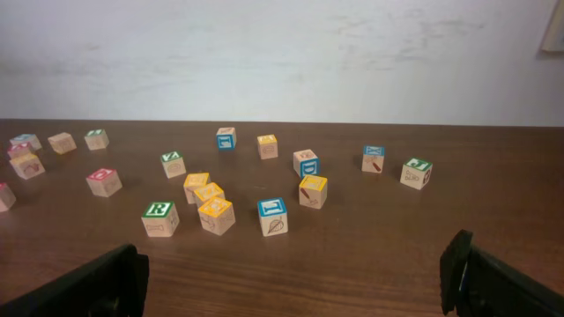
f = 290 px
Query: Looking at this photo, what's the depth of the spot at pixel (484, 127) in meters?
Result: About 0.572 metres
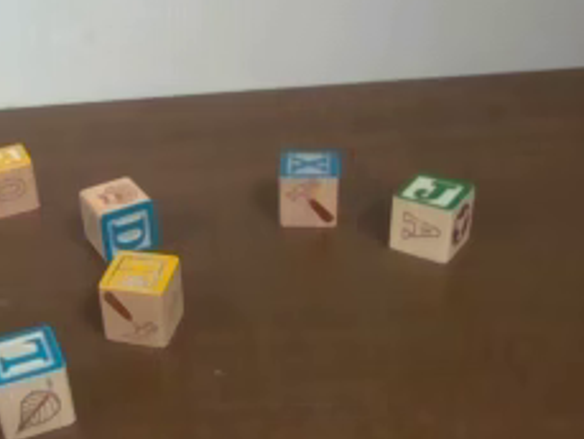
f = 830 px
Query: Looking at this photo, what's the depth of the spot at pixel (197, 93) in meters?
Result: About 0.632 metres
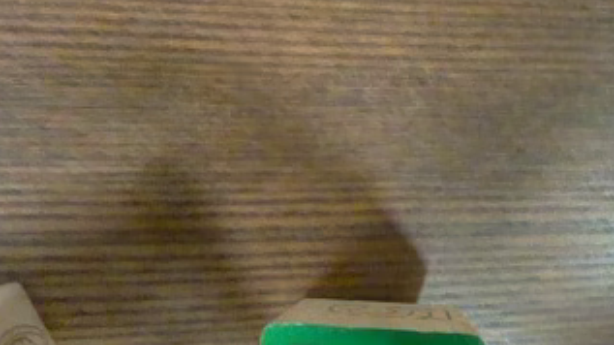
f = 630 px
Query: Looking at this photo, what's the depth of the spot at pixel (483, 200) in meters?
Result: About 0.117 metres
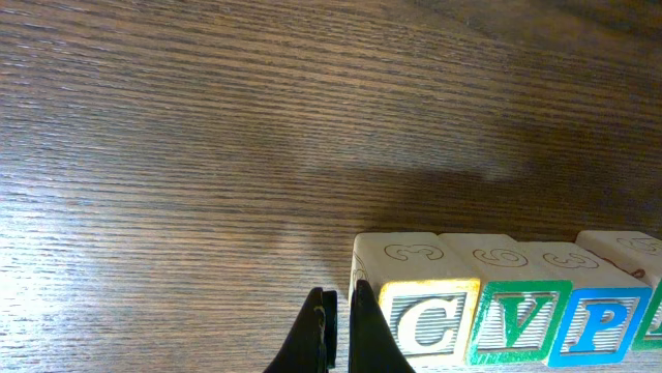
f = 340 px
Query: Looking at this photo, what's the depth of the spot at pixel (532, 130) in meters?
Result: About 0.115 metres
